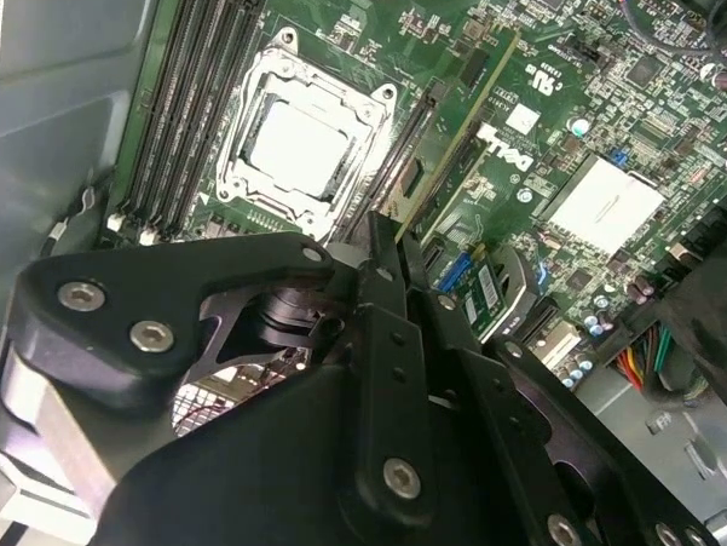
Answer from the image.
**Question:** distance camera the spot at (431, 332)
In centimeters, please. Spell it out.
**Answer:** twelve centimetres

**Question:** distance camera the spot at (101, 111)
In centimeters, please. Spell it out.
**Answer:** twenty-four centimetres

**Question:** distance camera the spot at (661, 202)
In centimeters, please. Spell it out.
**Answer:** twenty-five centimetres

